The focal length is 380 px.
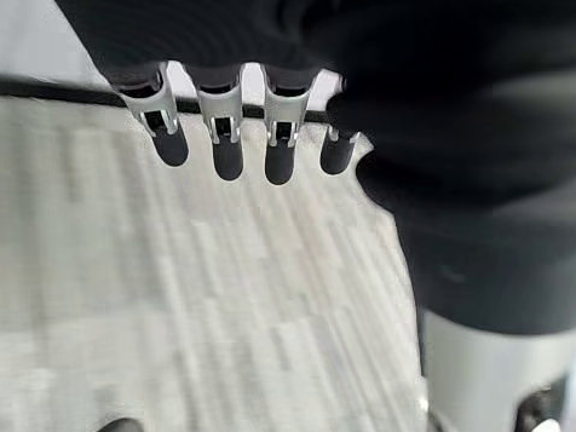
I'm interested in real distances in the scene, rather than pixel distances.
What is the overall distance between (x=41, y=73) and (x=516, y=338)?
2.705 feet

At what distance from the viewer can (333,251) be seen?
2.969ft

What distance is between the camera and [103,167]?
0.714 metres

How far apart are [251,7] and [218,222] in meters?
0.733

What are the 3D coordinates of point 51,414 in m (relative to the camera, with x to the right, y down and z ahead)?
(-0.326, 0.274, 0.500)

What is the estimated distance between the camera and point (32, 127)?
26.86 inches

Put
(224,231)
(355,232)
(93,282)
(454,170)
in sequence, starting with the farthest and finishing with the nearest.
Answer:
1. (355,232)
2. (224,231)
3. (93,282)
4. (454,170)

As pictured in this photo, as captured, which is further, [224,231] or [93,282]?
[224,231]

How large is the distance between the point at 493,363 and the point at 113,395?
61.1cm

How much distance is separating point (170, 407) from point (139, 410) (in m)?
0.045

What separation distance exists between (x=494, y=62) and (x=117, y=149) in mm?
793

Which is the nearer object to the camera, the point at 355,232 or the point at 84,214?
the point at 84,214

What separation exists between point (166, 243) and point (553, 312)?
69.6 centimetres

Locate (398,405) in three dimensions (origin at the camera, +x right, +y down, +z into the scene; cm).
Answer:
(22.8, 39.5, 78.9)

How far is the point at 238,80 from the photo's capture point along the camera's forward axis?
0.130 metres

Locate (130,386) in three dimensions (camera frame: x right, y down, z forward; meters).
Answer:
(-0.242, 0.262, 0.563)

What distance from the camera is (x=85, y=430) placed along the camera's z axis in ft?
1.676

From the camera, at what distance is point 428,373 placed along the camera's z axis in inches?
3.39

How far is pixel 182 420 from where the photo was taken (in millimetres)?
576

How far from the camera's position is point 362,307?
86.7 cm

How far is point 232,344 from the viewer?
675 millimetres

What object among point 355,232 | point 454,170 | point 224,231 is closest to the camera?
point 454,170

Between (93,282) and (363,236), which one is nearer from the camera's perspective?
(93,282)
